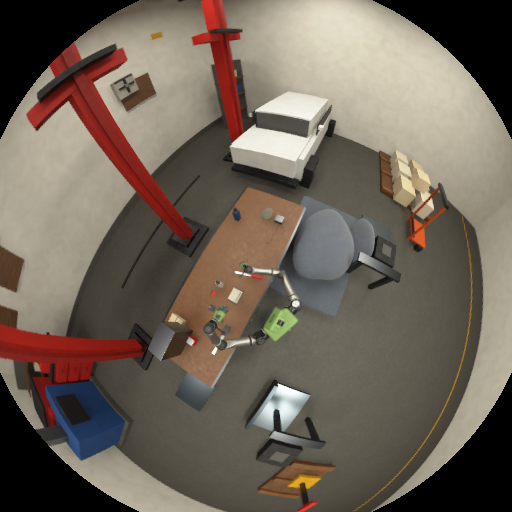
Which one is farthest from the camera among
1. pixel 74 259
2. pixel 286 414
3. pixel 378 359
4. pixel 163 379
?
pixel 74 259

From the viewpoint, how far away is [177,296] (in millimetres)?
1980

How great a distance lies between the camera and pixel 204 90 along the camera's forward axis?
12.087ft

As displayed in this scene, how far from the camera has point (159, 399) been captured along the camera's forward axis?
2086 millimetres

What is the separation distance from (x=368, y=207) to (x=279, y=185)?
217.5 centimetres

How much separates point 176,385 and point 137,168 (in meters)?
3.478

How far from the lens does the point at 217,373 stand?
5.266 ft

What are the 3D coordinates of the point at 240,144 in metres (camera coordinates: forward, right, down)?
(2.952, -0.318, -2.288)

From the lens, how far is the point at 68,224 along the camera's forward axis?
218.8cm

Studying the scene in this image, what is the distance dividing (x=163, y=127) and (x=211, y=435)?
7.590 metres

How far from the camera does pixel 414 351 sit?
198.2 cm

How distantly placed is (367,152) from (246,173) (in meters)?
4.298

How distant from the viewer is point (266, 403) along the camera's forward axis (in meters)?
1.838

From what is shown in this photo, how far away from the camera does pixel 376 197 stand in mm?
3343

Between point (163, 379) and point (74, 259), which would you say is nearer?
point (163, 379)

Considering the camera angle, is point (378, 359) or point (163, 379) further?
point (163, 379)

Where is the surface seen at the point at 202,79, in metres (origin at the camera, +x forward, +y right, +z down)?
(3.267, -1.808, -5.964)

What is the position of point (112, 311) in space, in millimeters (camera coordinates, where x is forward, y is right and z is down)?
(2802, -3345, 1294)

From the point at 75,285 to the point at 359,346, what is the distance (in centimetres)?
690.3

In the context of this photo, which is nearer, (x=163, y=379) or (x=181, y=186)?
(x=163, y=379)

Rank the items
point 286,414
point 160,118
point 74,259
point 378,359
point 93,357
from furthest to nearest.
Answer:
point 160,118 → point 74,259 → point 378,359 → point 286,414 → point 93,357

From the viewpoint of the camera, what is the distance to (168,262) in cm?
312.2

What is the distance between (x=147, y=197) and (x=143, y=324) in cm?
243.7
